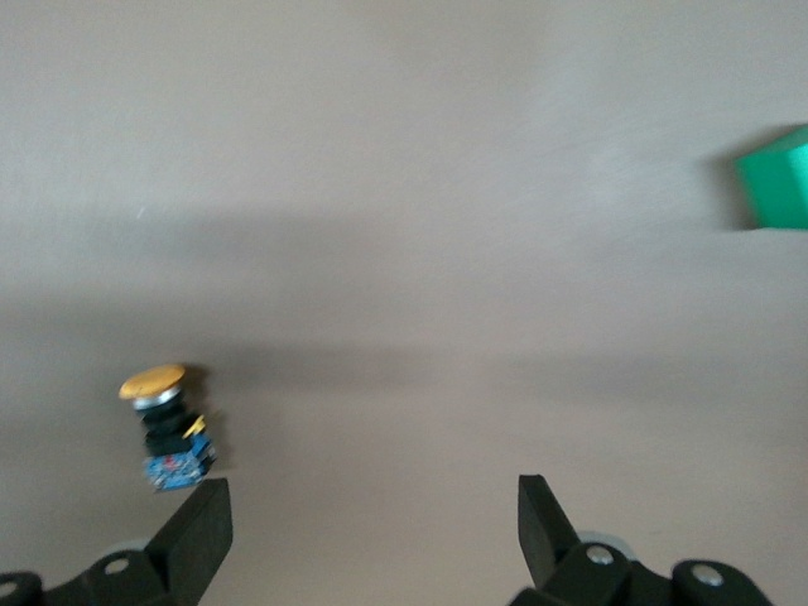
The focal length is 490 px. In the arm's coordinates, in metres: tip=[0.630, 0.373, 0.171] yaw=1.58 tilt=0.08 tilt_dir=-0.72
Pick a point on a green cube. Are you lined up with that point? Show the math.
Green cube: at (773, 171)
Going straight down, the gripper lands at: (402, 349)
Error right in the picture ≈ 0.212 m
Error up in the picture ≈ 0.111 m
Picture right, in the arm's axes = (cos(yaw), sin(yaw)) = (cos(1.58), sin(1.58)) = (-0.009, 1.000)
Picture up, in the arm's axes = (-sin(yaw), cos(yaw)) = (-1.000, -0.009)
Move = error right × picture right + error up × picture up = 0.212 × (-0.009, 1.000) + 0.111 × (-1.000, -0.009) = (-0.113, 0.211) m
New position = tip + move = (0.630, 0.373) + (-0.113, 0.211) = (0.517, 0.584) m
Length of the move = √((-0.113)² + 0.211²) = 0.239 m
Lined up (within 0.02 m)? 0.239 ≥ 0.02, so no
